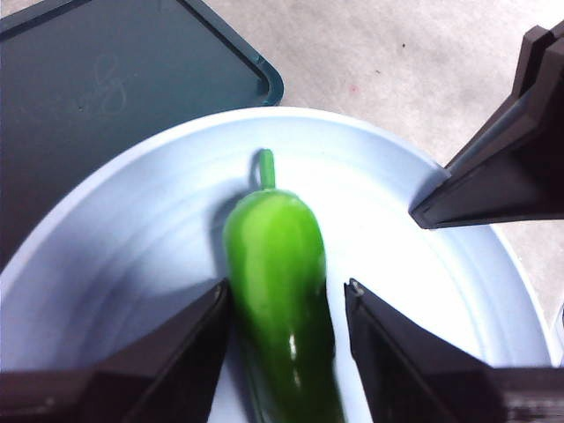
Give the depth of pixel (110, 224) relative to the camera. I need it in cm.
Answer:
about 12.7 centimeters
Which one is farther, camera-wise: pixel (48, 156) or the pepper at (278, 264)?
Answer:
pixel (48, 156)
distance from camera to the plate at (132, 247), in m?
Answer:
about 0.136 meters
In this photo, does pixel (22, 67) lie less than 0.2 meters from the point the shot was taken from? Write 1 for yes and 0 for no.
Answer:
0
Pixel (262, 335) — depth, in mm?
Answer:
about 116 millimeters
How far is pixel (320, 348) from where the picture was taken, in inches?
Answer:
about 4.7 inches
